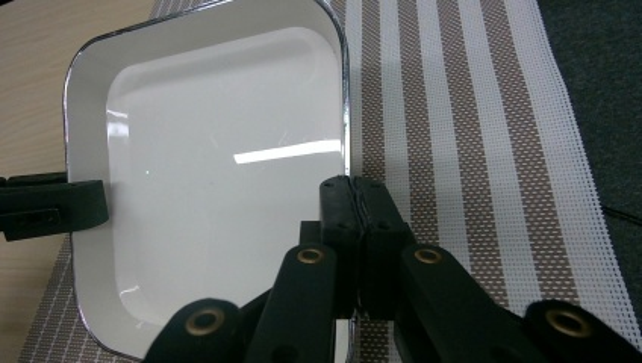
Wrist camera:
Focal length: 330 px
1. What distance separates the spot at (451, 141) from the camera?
Its depth is about 0.160 m.
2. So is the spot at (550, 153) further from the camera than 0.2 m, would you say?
No
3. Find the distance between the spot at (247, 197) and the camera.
0.157 m.
